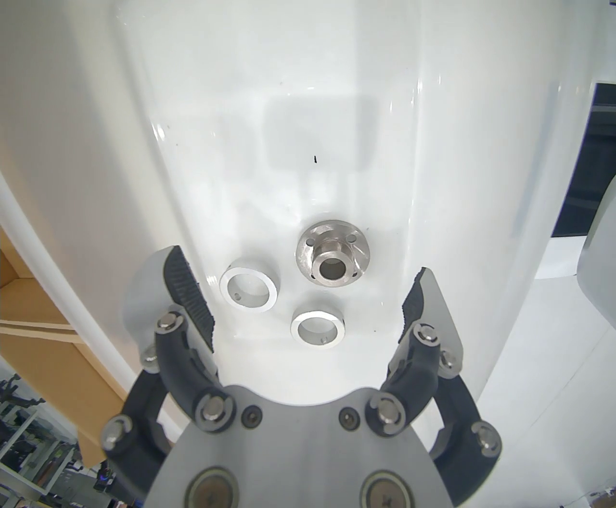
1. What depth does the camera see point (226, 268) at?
20.1 cm
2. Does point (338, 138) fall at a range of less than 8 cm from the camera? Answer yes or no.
No
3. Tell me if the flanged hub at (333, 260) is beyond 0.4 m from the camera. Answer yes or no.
No
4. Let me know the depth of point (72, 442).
259.1 cm
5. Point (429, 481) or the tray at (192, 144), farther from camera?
The tray at (192, 144)
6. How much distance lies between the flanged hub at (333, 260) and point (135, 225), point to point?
15.7 cm
